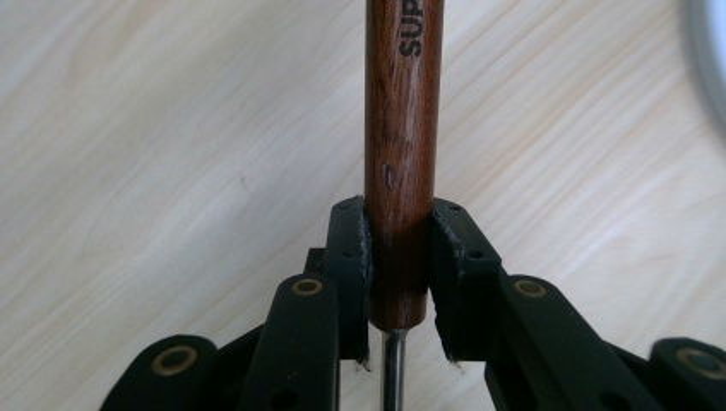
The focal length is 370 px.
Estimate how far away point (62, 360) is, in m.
0.155
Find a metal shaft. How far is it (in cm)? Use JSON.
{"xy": [394, 338], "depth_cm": 10.2}
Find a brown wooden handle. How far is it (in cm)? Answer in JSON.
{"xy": [404, 29], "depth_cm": 8.1}
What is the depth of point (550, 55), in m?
0.173
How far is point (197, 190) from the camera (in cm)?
16.3
